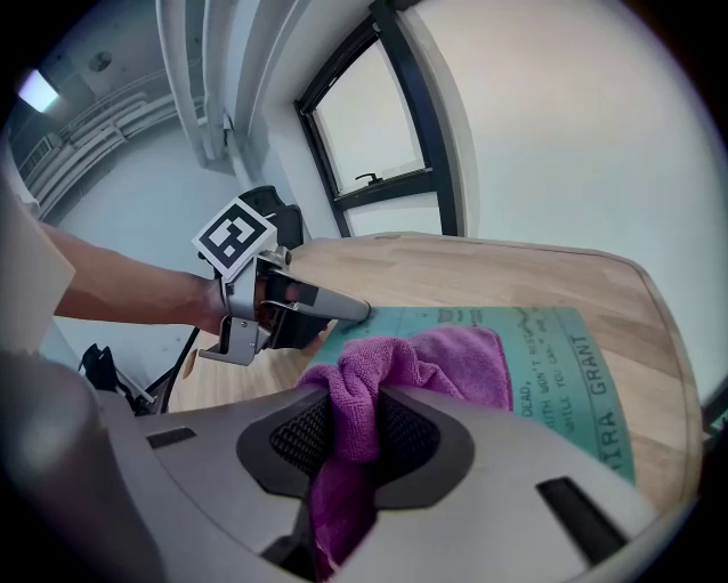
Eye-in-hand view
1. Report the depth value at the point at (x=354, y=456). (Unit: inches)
About 2.9in.
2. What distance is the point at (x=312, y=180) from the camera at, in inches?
About 45.2in.
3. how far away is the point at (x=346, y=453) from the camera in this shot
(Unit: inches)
About 3.0in.
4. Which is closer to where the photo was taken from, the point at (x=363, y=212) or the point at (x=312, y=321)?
The point at (x=312, y=321).
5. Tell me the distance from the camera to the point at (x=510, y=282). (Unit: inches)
About 8.3in.
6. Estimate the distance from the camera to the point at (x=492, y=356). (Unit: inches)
About 4.3in.
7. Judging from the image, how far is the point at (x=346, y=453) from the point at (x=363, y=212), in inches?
About 50.0in.
